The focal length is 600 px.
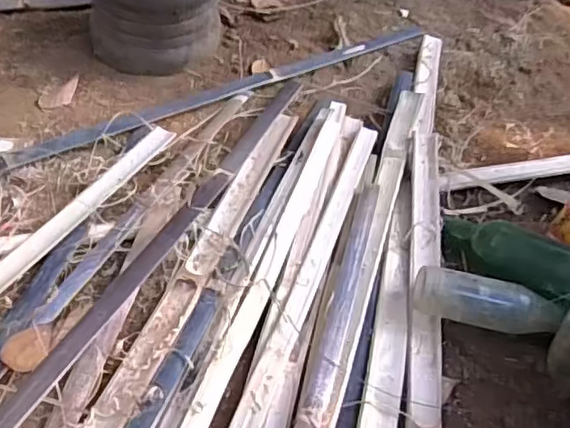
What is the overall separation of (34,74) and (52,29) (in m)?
0.14

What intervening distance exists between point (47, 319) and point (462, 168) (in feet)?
2.24

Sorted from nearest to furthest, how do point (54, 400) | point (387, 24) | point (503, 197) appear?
point (54, 400)
point (503, 197)
point (387, 24)

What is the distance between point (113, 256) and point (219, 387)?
0.24m

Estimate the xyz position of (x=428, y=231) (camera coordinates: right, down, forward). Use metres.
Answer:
(0.194, 0.025, 0.858)

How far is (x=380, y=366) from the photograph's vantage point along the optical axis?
72.3 cm

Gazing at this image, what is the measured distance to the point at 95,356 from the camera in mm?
693

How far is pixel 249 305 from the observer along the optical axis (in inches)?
29.75

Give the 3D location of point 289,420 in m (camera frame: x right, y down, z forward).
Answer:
(0.003, 0.234, 0.682)

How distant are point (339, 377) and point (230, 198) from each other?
1.018 ft

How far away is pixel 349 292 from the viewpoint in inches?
30.71

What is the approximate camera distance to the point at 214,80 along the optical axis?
1.08 meters

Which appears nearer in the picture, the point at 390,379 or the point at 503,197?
the point at 390,379

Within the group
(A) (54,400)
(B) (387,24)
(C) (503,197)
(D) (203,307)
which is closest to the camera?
(A) (54,400)

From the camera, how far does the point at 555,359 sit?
735 mm

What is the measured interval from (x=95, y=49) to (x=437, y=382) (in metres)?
0.80

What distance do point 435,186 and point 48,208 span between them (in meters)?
0.57

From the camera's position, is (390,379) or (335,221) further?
(335,221)

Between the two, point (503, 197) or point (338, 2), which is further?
point (338, 2)

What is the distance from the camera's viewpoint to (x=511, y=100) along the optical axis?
1.21 m

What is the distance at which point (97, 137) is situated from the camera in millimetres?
911

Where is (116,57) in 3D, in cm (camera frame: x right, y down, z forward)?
(-30.1, -28.0, 103.8)

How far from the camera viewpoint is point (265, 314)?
758 millimetres
